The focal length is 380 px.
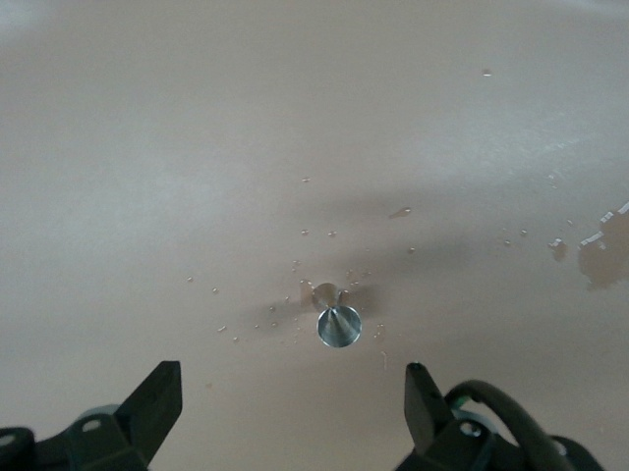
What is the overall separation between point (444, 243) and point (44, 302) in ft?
1.750

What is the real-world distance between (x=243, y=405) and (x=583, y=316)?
0.511 meters

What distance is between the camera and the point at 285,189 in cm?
49.8

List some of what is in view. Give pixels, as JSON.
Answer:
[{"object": "cup", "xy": [338, 327]}]

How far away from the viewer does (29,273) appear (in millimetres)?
480

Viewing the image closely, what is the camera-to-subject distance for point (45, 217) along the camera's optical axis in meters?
0.474

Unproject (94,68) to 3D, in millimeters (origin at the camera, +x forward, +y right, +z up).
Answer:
(461, -272, 210)

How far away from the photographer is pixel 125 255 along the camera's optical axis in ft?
1.600

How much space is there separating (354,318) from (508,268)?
0.271 m

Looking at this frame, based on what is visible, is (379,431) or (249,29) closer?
(249,29)

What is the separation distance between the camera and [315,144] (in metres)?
0.495

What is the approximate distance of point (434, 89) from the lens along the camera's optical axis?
502mm

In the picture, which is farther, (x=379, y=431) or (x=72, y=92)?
(x=379, y=431)

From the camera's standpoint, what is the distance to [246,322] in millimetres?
512

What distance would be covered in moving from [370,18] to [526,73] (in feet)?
0.737

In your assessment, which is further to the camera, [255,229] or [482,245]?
[482,245]

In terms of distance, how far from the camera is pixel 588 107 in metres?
0.525

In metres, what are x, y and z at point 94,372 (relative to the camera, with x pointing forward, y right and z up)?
(0.501, -0.296, -0.177)
